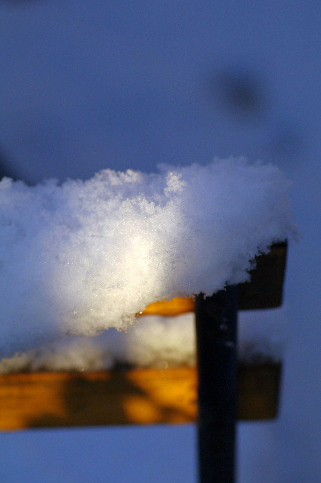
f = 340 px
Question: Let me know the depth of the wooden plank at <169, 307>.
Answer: 472 mm

